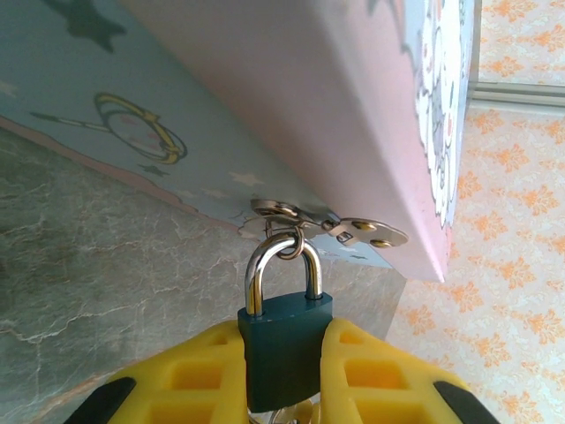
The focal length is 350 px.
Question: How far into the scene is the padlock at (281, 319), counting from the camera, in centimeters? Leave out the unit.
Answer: 8.0

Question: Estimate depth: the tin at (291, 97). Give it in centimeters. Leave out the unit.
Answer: 3.9

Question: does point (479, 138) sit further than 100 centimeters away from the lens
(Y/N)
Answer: N

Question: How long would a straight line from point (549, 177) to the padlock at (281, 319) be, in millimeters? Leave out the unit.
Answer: 752

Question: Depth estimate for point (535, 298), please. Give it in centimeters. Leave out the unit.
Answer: 59.1

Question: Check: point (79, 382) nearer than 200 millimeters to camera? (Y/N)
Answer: Y

